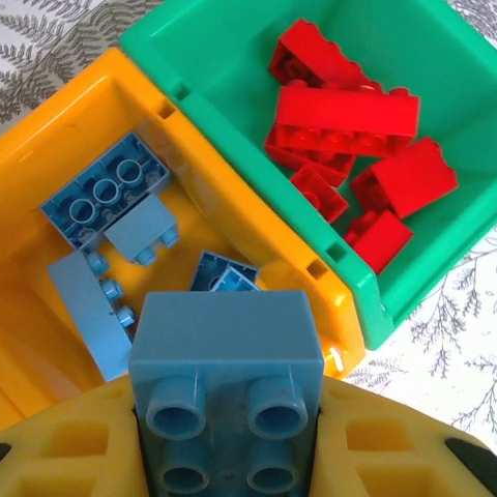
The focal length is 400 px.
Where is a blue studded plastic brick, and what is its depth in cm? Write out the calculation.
Position in the image: (228, 362)
Edges: (135, 393), (319, 393)
Apparent size = 319 - 135 = 184 px
Physical size: about 3.2 cm
Depth = focal length * physical size / apparent size = 400 * 3.2 / 184 = 7.0 cm
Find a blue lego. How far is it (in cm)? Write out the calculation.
Position in the image: (147, 227)
Edges: (121, 253), (170, 211)
Apparent size = sqrt((170 - 121)^2 + (253 - 211)^2) = 65 px
Physical size: about 3.2 cm
Depth = focal length * physical size / apparent size = 400 * 3.2 / 65 = 19.7 cm
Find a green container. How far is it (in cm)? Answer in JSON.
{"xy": [205, 51], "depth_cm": 20.3}
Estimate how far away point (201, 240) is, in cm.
23.1
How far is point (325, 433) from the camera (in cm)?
6.9
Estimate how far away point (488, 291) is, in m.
0.242
